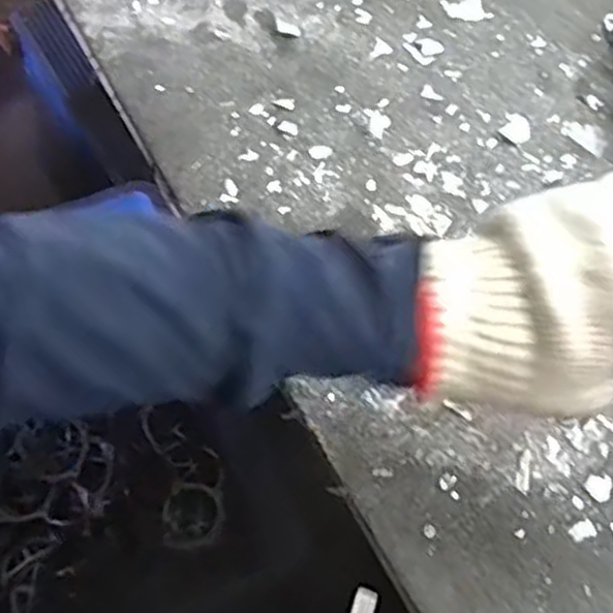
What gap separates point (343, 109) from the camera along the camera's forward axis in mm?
550

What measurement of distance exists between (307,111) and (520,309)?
0.259 meters

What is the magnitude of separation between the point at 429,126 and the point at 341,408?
0.218 meters

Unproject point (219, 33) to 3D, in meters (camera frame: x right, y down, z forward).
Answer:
(-0.066, -0.206, 0.577)

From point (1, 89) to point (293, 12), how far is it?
3.553 ft

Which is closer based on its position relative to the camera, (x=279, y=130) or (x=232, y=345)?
(x=232, y=345)

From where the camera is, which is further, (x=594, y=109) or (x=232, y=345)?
(x=594, y=109)

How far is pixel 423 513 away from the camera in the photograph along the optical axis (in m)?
0.425

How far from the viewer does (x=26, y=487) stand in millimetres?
1081

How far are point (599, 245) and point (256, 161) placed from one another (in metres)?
0.254

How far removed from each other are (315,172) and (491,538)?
0.247 metres

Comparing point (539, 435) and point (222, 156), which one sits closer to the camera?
point (539, 435)

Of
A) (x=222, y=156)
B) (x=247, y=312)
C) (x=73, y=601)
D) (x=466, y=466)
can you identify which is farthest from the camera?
(x=73, y=601)

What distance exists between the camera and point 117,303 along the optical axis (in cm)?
32.1

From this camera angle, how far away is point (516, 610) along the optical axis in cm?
40.5

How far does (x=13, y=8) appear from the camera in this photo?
1.409 meters

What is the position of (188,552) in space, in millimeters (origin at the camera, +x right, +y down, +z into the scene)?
(-151, 311, 1058)

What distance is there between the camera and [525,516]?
42.6 cm

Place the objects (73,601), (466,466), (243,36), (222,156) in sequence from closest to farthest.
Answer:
(466,466) < (222,156) < (243,36) < (73,601)

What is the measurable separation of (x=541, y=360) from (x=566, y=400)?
2.8cm

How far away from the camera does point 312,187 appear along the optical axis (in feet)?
1.694

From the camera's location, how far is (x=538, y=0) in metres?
0.615

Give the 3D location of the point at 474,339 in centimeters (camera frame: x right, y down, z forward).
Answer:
(7.2, 1.3, 34.5)
